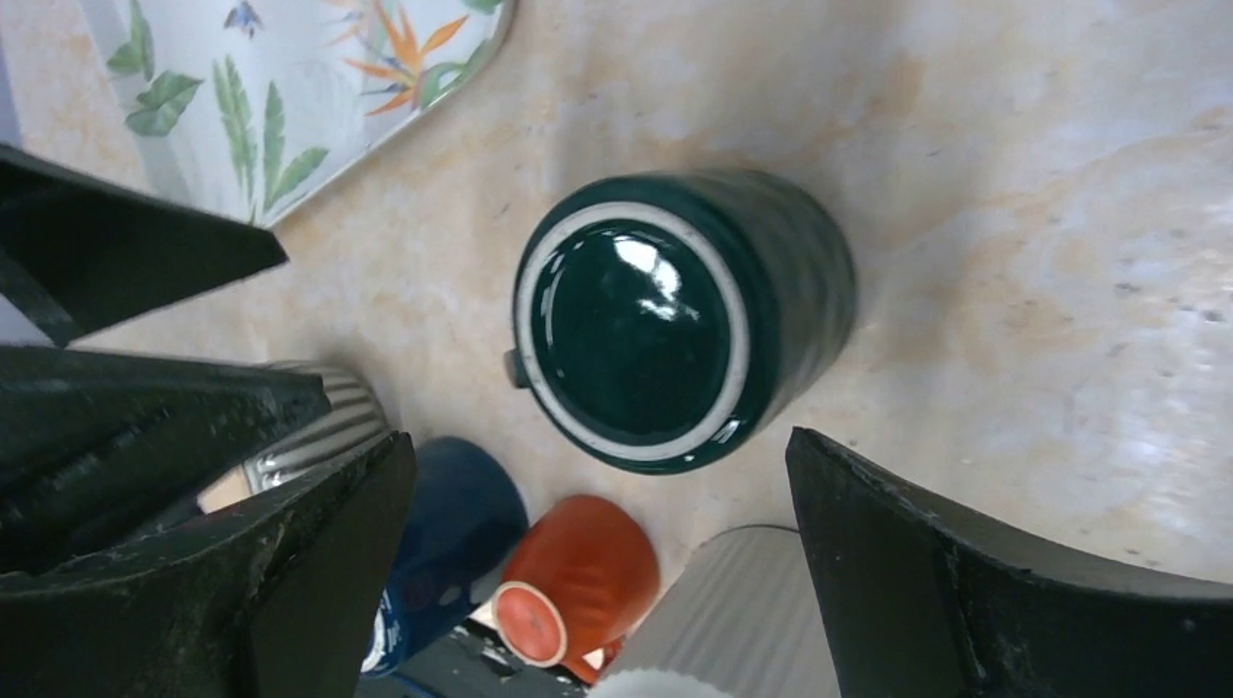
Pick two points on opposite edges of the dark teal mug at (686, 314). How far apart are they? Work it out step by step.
Real span ≈ 7.8 cm
Edges: (571, 195), (780, 411)
Apparent span = √((780 - 571)² + (411 - 195)²) = 301 px
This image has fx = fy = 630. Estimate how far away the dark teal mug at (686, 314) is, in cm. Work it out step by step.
Depth = focal length · real span / apparent span = 630 · 7.8 / 301 = 16.3 cm
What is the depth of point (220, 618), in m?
0.075
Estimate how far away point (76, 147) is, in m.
0.475
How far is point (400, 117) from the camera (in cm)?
29.6
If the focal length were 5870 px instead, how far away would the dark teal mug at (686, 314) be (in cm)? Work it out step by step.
Depth = focal length · real span / apparent span = 5870 · 7.8 / 301 = 152.1 cm
